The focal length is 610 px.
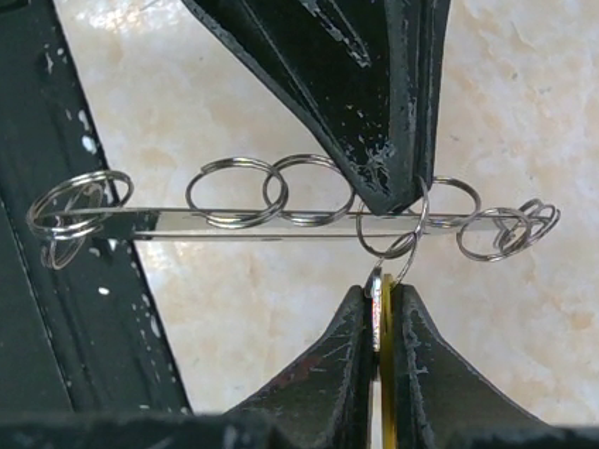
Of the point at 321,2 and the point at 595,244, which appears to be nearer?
the point at 321,2

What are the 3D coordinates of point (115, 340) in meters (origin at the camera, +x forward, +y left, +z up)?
(0.414, 0.114, -0.074)

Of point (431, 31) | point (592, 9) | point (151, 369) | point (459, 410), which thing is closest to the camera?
point (459, 410)

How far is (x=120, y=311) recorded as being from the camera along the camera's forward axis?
0.416 m

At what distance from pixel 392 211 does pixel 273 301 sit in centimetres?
28.0

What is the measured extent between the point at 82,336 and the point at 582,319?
344 mm

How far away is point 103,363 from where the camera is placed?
1.352ft

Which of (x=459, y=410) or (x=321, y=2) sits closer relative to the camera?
(x=459, y=410)

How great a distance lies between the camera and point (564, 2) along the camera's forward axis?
44.2 cm

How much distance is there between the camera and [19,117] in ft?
1.378

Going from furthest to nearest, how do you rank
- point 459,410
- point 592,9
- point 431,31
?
1. point 592,9
2. point 431,31
3. point 459,410

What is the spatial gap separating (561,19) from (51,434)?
48.9cm

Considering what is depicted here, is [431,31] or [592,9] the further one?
[592,9]

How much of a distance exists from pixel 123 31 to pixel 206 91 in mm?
67

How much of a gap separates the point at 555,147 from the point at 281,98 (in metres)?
0.346

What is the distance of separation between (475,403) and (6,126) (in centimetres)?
40.8

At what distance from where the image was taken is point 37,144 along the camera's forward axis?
0.419 m

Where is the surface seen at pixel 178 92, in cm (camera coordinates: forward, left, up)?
(42.8, 7.9, 8.9)

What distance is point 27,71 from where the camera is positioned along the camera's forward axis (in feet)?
1.385

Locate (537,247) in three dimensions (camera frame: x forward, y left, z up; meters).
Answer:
(0.430, -0.175, -0.017)

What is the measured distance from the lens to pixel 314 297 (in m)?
0.422

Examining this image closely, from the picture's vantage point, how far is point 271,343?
0.419 m

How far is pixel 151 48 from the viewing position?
0.429 metres
